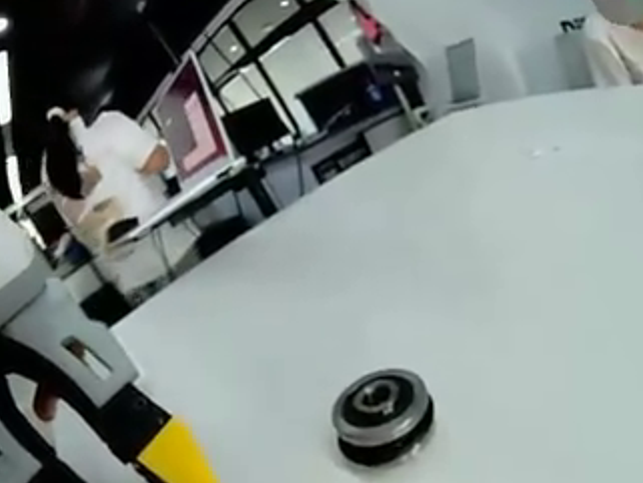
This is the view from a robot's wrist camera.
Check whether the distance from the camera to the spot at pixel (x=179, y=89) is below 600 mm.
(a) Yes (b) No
(b)
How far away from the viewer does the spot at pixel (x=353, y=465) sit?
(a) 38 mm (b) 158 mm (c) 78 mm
(b)
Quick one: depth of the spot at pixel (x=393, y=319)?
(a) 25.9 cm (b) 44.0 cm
(a)
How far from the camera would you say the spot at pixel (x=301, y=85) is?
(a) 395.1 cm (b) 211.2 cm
(a)
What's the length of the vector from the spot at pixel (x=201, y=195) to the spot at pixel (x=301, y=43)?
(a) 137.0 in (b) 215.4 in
(a)
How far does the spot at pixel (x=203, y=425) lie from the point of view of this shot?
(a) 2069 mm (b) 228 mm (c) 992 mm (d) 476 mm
(b)
